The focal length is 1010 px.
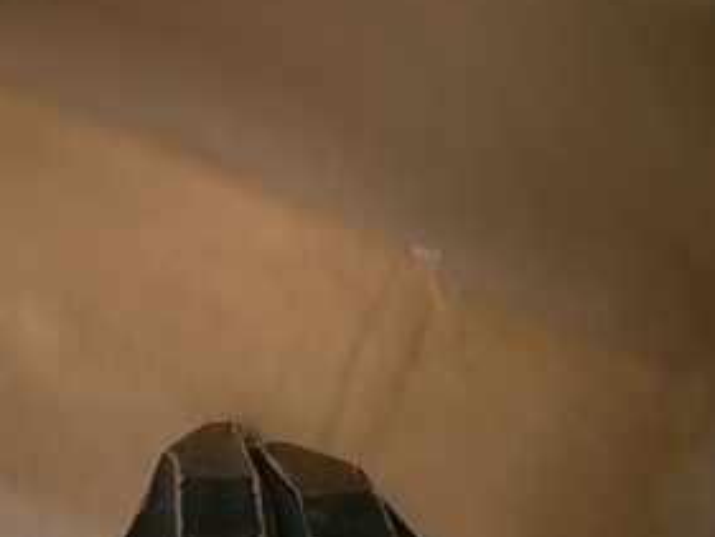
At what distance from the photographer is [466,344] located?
5.08 inches

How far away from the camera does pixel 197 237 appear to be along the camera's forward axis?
0.133 m

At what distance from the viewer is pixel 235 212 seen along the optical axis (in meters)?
0.137

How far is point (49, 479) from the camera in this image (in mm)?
103

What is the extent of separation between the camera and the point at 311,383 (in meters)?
0.123

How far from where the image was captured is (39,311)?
120mm

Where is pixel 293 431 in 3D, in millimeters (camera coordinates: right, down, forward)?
(-7, 17, 102)

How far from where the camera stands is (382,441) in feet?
0.387

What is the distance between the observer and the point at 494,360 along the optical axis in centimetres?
12.8

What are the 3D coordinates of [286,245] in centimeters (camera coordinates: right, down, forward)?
(-1.0, -0.3, 13.5)

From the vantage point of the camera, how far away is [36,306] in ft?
0.395
